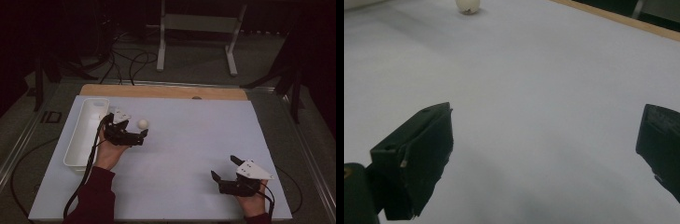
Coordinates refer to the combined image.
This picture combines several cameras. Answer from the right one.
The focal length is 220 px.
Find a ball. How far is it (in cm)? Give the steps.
Pixel: (466, 0)
Edge pixels: (455, 1), (479, 1)
Size in the image = 479 - 455 = 24 px
Physical size: about 3.9 cm
Depth = focal length * physical size / size in the image = 220 * 3.9 / 24 = 35.8 cm
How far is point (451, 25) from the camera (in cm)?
33.7
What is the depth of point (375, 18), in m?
0.339
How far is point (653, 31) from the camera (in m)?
0.417
